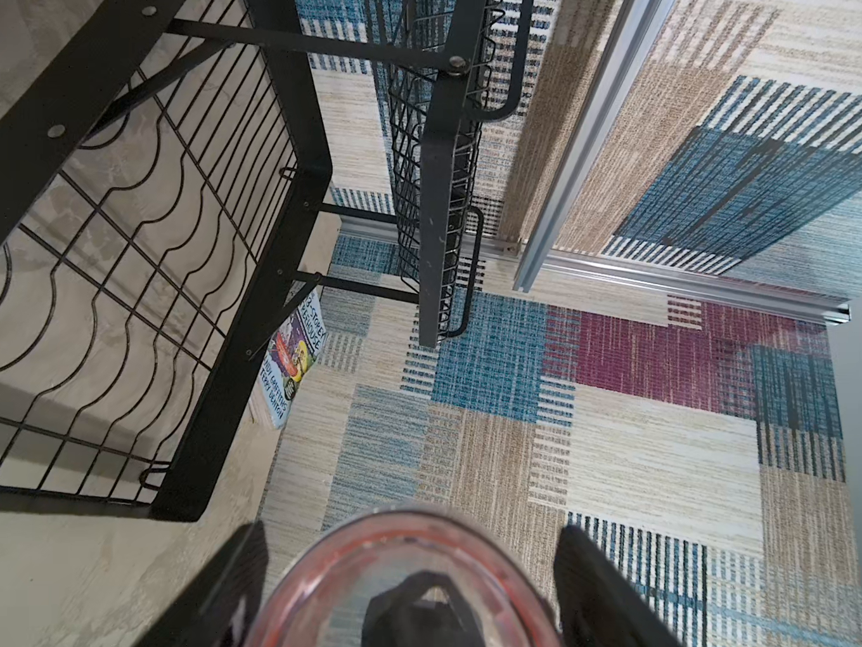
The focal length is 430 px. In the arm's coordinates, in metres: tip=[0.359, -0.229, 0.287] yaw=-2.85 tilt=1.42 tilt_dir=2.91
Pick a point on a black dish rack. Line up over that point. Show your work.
Black dish rack: pixel (46, 337)
Where the gripper would land: (413, 547)
Offset right in the picture ≈ 0.087 m, ignoring height (the point only appears left of the landing spot because of the viewpoint)
Offset up in the picture ≈ -0.134 m, ignoring height (the point only appears above the landing spot because of the viewpoint)
Picture right, in the arm's axes = (cos(yaw), sin(yaw)) = (cos(-2.85), sin(-2.85)) = (-0.958, -0.287)
Picture up, in the arm's axes = (-sin(yaw), cos(yaw)) = (0.287, -0.958)
Move = offset right × picture right + offset up × picture up = 0.087 × (-0.958, -0.287) + (-0.134) × (0.287, -0.958) = (-0.122, 0.103) m
Target = tip + move = (0.359, -0.229) + (-0.122, 0.103) = (0.237, -0.126) m
Distance to move = √((-0.122)² + 0.103²) = 0.160 m
Lined up already (within 0.02 m)? 0.160 ≥ 0.02, so no
